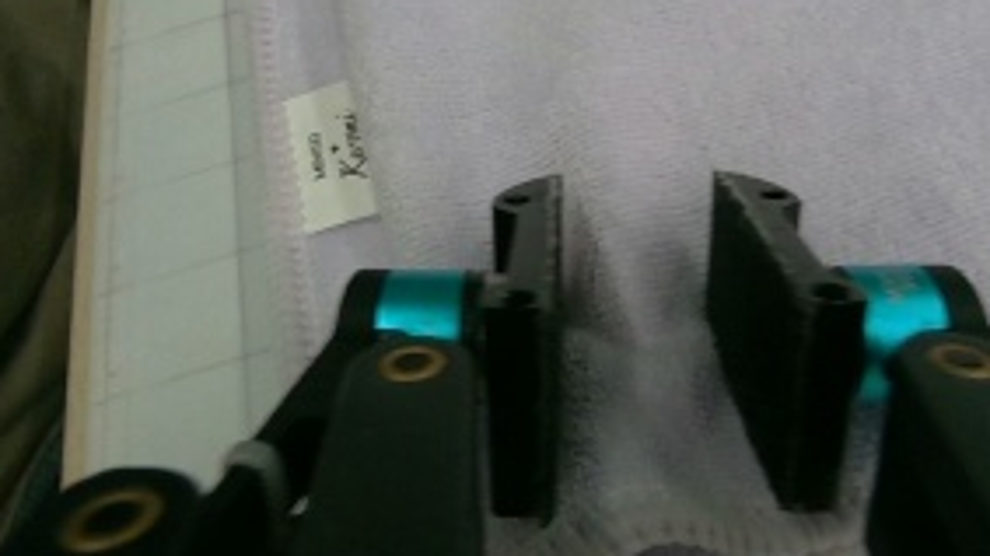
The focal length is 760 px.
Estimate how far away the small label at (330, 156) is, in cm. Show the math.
Actual size ~ 1.1 cm
Edge pixels: (296, 164), (361, 150)
Size in the image = sqrt((361 - 296)**2 + (164 - 150)**2) = 66 px
Depth = focal length * actual size / size in the image = 760 * 1.1 / 66 = 12.7 cm
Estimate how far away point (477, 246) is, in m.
0.12
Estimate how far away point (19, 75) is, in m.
0.25
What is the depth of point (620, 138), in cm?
12.7
